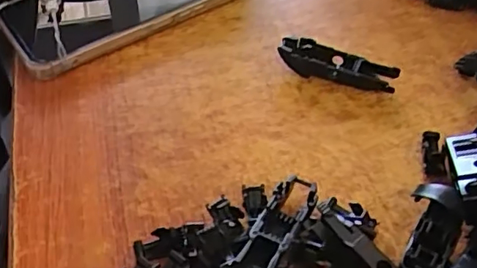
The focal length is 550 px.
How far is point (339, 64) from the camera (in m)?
0.333
